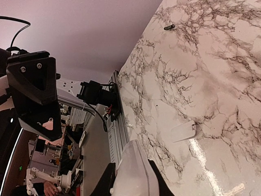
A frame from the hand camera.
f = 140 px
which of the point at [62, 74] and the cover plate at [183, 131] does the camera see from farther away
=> The point at [62, 74].
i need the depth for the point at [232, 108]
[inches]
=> 6.3 in.
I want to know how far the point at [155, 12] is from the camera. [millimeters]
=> 563 mm.
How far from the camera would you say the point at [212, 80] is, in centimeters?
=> 20.6 cm.
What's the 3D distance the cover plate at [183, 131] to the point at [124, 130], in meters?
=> 0.237 m.
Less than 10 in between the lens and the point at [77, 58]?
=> No.
